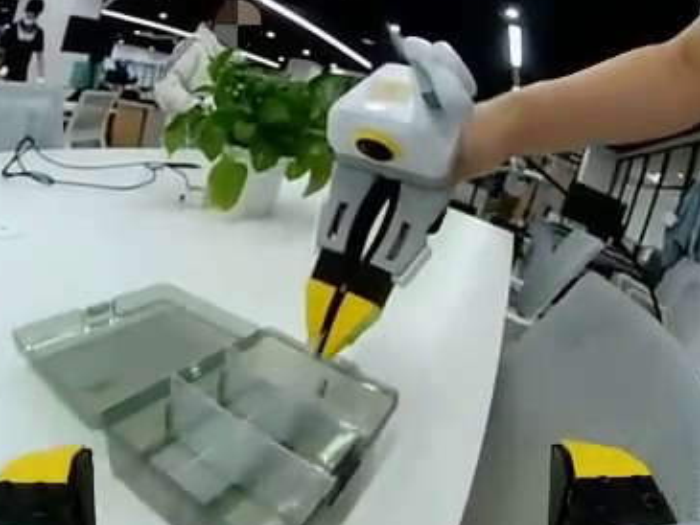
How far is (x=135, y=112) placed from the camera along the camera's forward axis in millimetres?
3799

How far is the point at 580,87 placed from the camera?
248mm

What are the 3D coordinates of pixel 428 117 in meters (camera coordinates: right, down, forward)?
(0.043, -0.077, 0.204)

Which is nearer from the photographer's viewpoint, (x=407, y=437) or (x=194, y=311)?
(x=407, y=437)

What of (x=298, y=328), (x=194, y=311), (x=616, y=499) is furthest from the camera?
(x=298, y=328)

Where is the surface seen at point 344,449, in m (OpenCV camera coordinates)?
(-0.002, 0.130, 0.261)

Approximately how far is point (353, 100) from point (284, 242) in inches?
18.56

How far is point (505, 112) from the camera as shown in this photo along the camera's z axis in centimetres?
26.9

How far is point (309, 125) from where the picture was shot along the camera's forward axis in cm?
67.4

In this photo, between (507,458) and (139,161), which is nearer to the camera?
(507,458)

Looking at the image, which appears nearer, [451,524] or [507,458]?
[451,524]

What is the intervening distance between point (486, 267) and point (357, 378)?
0.742 meters

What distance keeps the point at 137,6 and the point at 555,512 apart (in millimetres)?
6040

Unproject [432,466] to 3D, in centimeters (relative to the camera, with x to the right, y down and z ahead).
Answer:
(6.4, 15.1, 27.0)

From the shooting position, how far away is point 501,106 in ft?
0.887

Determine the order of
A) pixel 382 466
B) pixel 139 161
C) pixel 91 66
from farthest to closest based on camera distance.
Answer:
1. pixel 91 66
2. pixel 139 161
3. pixel 382 466

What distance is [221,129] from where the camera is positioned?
64.6cm

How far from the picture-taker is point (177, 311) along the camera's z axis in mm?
324

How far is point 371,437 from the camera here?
0.222 m

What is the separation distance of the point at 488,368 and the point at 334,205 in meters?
0.293

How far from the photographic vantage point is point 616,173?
4638mm

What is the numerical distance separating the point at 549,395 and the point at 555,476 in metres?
0.266

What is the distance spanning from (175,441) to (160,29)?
18.925 ft
